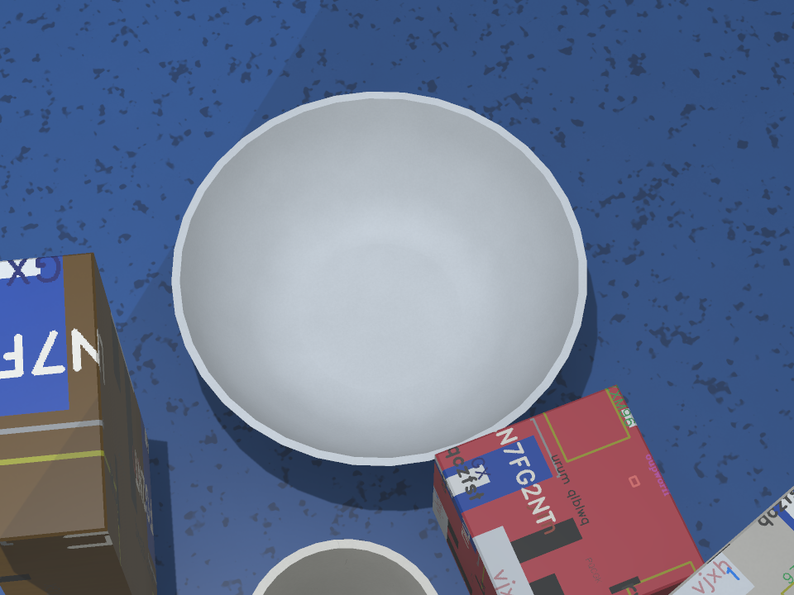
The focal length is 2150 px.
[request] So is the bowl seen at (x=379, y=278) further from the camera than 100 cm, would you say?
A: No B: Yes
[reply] A: No
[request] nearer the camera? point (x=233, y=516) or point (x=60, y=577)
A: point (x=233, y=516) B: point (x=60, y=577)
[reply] B: point (x=60, y=577)
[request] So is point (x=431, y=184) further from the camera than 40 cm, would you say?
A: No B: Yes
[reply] B: Yes
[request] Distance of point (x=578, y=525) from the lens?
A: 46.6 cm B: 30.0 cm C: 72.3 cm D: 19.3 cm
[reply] C: 72.3 cm
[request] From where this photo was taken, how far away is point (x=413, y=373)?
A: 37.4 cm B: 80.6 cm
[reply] B: 80.6 cm
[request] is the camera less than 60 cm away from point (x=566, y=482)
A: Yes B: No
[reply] B: No
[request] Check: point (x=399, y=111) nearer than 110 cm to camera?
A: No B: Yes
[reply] B: Yes
